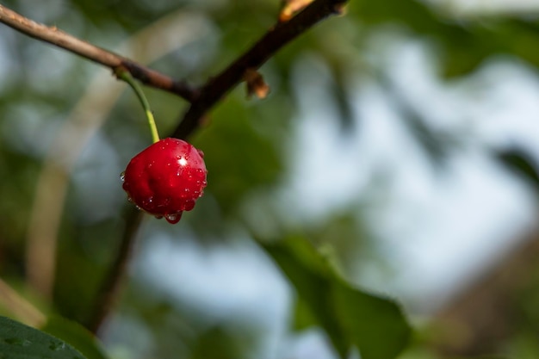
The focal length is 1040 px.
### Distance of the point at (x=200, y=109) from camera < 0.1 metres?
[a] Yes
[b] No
[b] No

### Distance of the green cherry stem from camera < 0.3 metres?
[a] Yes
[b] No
[a] Yes

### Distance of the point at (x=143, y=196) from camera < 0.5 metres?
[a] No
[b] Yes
[b] Yes

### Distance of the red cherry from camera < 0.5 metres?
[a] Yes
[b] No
[a] Yes

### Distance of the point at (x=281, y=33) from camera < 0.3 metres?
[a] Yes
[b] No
[a] Yes

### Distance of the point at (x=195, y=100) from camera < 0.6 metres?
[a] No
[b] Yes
[b] Yes

